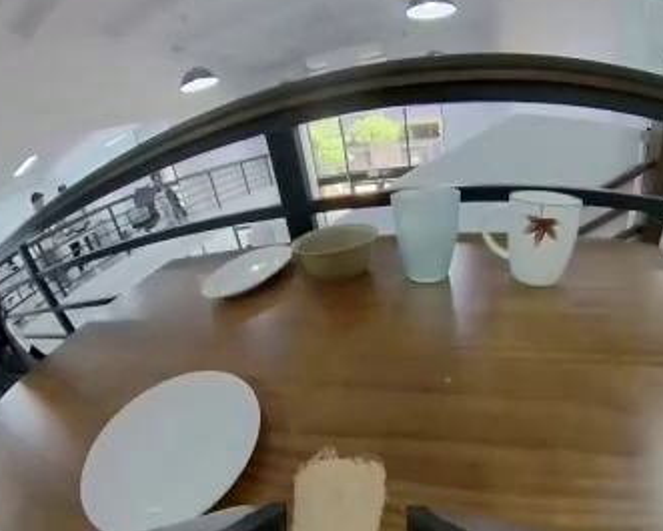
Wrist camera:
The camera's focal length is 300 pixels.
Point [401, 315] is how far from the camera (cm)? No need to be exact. I'd estimate 29 cm.
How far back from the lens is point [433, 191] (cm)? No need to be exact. About 35 cm from the camera.
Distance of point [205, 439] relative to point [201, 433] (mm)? ~8 mm
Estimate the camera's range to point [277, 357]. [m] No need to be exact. Depth: 0.27 m.
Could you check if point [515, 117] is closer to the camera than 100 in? Yep
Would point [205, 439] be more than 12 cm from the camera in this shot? Yep
